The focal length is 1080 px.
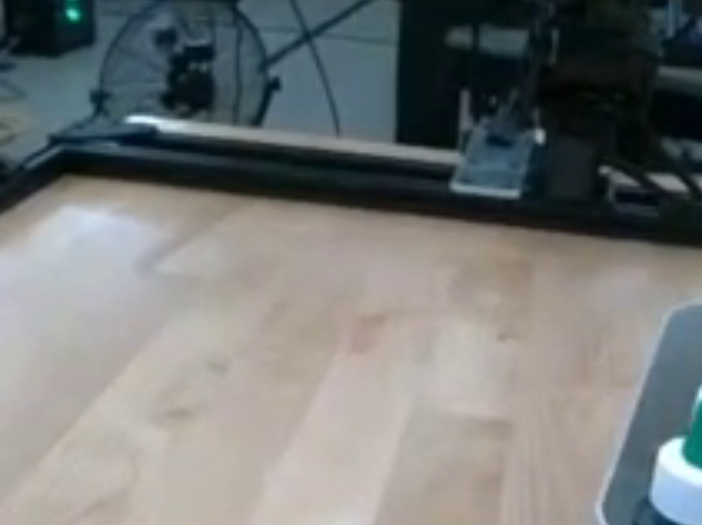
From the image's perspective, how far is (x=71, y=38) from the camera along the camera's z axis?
5.063 meters

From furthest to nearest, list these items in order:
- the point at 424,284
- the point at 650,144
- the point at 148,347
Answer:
the point at 650,144
the point at 424,284
the point at 148,347

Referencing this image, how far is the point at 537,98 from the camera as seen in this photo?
74.1cm

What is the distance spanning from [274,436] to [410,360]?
0.102 meters

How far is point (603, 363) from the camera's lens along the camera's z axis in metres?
0.553

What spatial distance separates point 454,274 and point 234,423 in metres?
0.220

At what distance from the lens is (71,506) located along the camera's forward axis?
1.386 ft

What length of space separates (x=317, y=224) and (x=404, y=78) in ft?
1.668

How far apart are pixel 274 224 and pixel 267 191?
0.203 ft

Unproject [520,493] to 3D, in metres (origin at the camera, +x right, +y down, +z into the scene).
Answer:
(0.071, 0.096, 0.438)

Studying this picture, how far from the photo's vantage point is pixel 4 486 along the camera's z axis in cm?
43.4

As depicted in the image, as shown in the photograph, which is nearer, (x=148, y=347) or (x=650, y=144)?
(x=148, y=347)

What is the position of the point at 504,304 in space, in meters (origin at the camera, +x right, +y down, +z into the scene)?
(0.091, 0.025, 0.626)

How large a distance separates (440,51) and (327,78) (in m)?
2.519

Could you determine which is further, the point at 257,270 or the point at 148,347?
the point at 257,270

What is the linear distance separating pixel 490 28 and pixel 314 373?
680mm

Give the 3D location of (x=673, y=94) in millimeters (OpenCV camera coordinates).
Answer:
(293, -152, 963)

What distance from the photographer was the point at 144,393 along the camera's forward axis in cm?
50.9

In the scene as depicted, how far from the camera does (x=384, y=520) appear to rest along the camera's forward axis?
418 millimetres

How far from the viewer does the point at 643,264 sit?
2.282 ft

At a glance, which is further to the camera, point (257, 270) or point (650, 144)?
point (650, 144)

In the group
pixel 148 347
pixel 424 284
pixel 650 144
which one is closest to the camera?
pixel 148 347

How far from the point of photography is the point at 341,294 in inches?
24.73
